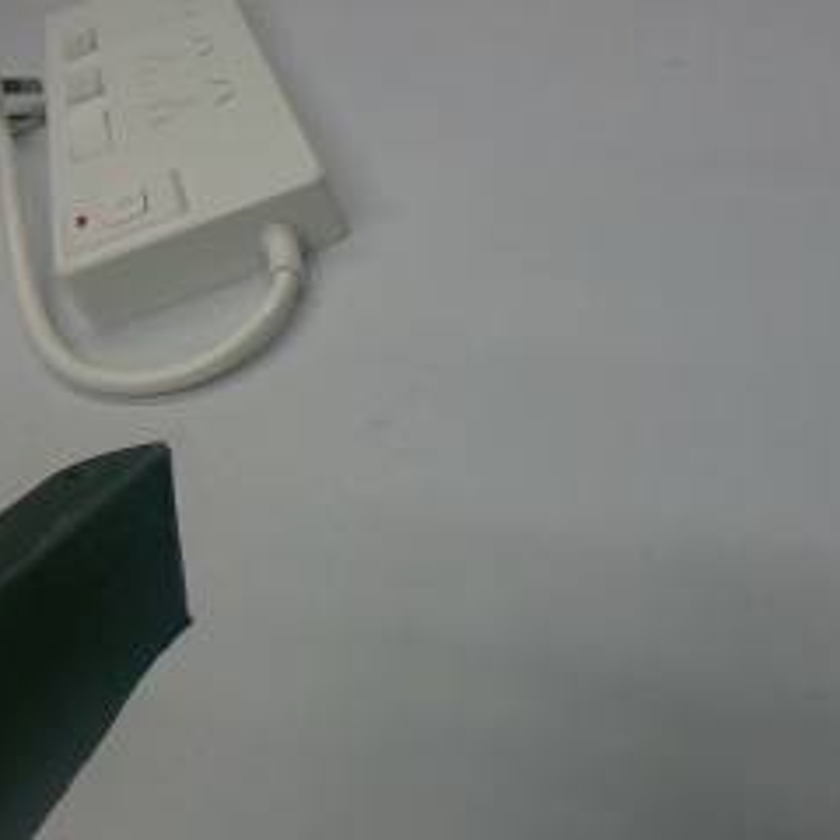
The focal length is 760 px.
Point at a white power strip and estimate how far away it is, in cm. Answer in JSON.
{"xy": [183, 159], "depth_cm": 25.0}
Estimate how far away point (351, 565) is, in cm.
17.3
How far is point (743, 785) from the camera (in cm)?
13.2
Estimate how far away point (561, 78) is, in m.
0.292
